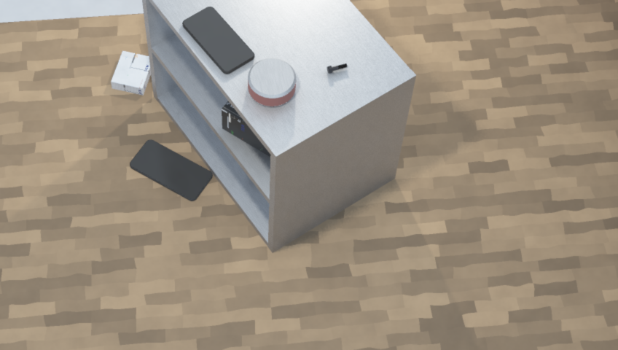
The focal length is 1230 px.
Euclidean distance pixel (343,17) to the box located at (132,73) = 56 centimetres
closer to viewer the box located at (132,73) vs the can located at (272,82) = The can
the phone located at (171,170) distance from viewpoint = 251 centimetres
pixel (405,58) distance from lens = 268 centimetres
